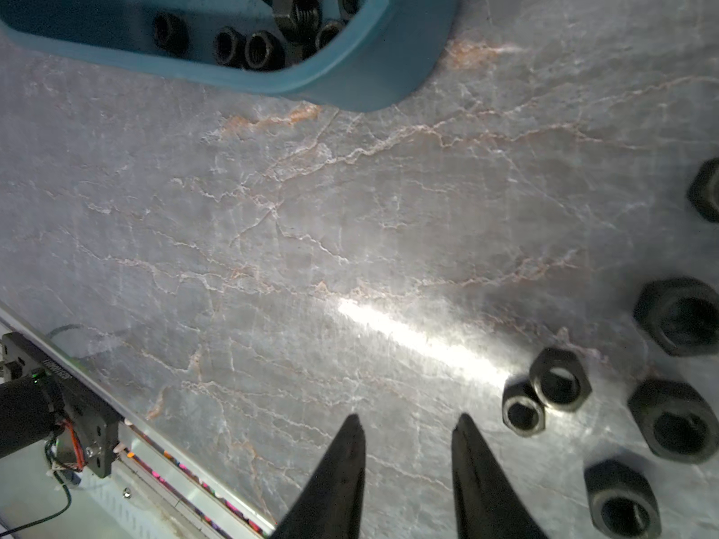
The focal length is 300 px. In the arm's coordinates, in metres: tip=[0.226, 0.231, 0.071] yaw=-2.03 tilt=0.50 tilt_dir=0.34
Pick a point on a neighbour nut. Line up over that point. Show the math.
Neighbour nut: pixel (623, 504)
Going straight down, the gripper lands at: (448, 360)
Error right in the image ≈ 0.074 m
Error up in the image ≈ -0.045 m
Image right, in the arm's axes = (cos(yaw), sin(yaw)) = (cos(-2.03), sin(-2.03)) = (-0.443, -0.896)
Image up, in the arm's axes = (-sin(yaw), cos(yaw)) = (0.896, -0.443)
Move = error right * image right + error up * image up = 0.074 * (-0.443, -0.896) + (-0.045) * (0.896, -0.443) = (-0.073, -0.046) m
Goal = tip + move = (0.226, 0.231) + (-0.073, -0.046) = (0.153, 0.185) m
Length of the move = sqrt((-0.073)^2 + (-0.046)^2) = 0.086 m
Lined up already (within 0.02 m)? 0.086 >= 0.02, so no
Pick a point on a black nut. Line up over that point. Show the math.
Black nut: pixel (683, 313)
Going straight down, the gripper lands at: (448, 360)
Error right in the image ≈ 0.087 m
Error up in the image ≈ 0.032 m
Image right, in the arm's axes = (cos(yaw), sin(yaw)) = (cos(-2.03), sin(-2.03)) = (-0.443, -0.896)
Image up, in the arm's axes = (-sin(yaw), cos(yaw)) = (0.896, -0.443)
Move = error right * image right + error up * image up = 0.087 * (-0.443, -0.896) + 0.032 * (0.896, -0.443) = (-0.010, -0.092) m
Goal = tip + move = (0.226, 0.231) + (-0.010, -0.092) = (0.216, 0.139) m
Length of the move = sqrt((-0.010)^2 + (-0.092)^2) = 0.093 m
Lined up already (within 0.02 m)? 0.093 >= 0.02, so no
